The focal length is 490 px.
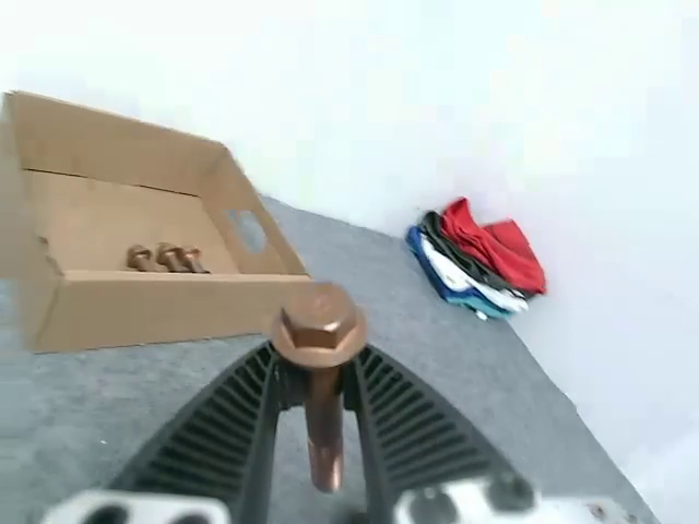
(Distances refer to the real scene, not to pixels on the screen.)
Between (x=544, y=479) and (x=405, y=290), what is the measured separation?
266 mm

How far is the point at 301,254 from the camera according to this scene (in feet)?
1.842

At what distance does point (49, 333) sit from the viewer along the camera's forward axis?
28.7 cm

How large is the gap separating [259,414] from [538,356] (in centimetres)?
71.6

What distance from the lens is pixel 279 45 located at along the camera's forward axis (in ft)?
1.633

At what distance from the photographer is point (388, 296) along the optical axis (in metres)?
0.609

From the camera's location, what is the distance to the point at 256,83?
1.689 feet

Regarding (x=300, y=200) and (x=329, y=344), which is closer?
(x=329, y=344)

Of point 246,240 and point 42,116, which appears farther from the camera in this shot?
point 246,240

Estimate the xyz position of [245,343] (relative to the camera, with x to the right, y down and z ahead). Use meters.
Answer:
(-0.083, 0.066, 0.401)

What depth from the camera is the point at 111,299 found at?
297 mm

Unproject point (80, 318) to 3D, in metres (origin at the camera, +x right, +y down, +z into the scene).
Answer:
(-0.158, 0.033, 0.292)

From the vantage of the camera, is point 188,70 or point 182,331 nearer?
point 182,331

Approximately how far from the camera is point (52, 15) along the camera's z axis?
1.319 ft

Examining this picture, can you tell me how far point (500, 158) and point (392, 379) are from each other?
0.698 metres

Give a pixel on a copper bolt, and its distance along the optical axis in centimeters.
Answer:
(319, 361), 11.4 centimeters

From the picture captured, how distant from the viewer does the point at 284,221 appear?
0.598 meters

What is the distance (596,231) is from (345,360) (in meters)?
0.683
